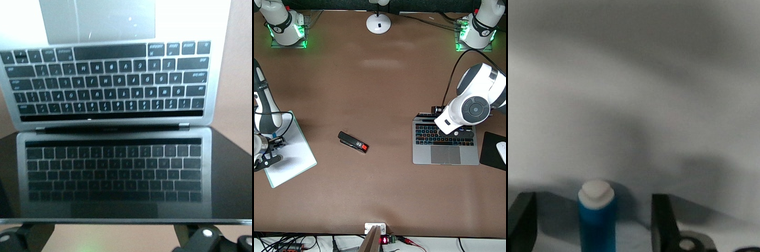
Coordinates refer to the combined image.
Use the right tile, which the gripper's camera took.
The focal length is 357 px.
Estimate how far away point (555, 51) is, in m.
0.14
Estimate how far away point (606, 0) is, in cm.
13.1
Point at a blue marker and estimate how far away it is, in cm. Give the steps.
Position in the image: (597, 249)
Edge pixels: (581, 241), (616, 241)
Size in the image = 616 - 581 = 35 px
Real size ≈ 1.5 cm
Distance from the camera = focal length * real size / size in the image = 357 * 1.5 / 35 = 15.3 cm
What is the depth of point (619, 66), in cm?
13.9
